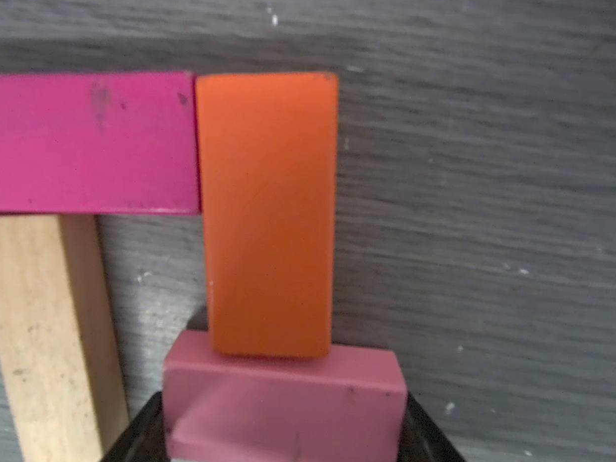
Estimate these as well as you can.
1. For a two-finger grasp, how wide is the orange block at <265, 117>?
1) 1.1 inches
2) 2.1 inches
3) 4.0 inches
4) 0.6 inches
1)
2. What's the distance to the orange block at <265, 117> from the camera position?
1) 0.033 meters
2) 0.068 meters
2)
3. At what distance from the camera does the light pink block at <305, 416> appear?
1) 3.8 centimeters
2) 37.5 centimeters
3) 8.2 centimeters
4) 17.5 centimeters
3)
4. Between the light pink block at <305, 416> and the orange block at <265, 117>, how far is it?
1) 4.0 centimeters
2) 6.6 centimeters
2)
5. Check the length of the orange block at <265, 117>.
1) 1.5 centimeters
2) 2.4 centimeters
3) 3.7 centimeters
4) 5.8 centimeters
4)
